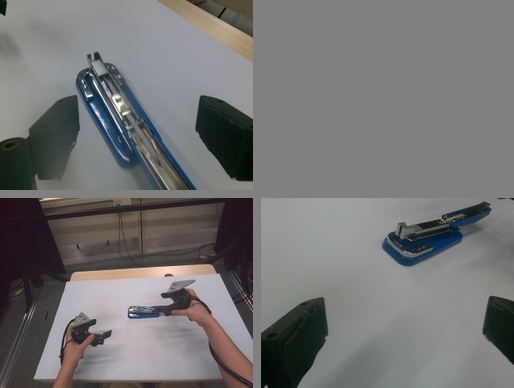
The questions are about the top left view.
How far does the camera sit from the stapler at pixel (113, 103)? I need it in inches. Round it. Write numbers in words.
Seven inches.

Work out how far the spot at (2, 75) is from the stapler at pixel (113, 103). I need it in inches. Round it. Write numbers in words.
Seven inches.

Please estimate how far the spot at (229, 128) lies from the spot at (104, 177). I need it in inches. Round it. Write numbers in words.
Five inches.

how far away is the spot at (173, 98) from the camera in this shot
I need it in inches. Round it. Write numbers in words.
Nine inches.

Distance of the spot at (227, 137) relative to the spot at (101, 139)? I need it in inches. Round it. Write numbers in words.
Five inches.

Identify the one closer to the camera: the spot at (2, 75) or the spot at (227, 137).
The spot at (227, 137).

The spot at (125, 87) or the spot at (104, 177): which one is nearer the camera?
The spot at (104, 177).

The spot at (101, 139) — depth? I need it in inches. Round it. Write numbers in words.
Seven inches.

